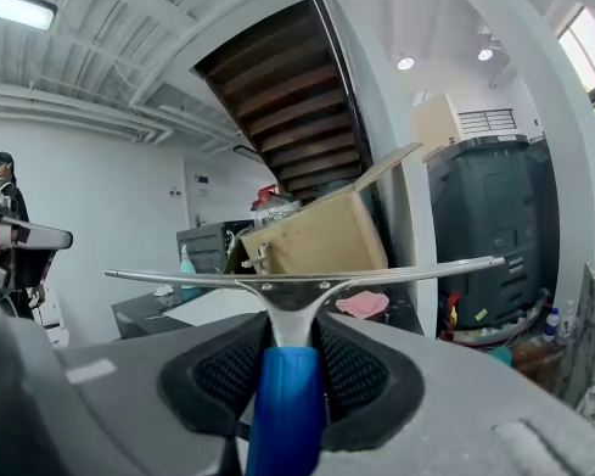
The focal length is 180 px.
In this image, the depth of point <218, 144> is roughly 2.710 metres.
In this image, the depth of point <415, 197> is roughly 0.692 metres.
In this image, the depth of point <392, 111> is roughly 0.667 metres.
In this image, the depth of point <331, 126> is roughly 1.786 metres.
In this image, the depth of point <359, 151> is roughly 2.065 metres.
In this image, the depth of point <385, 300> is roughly 0.388 metres.
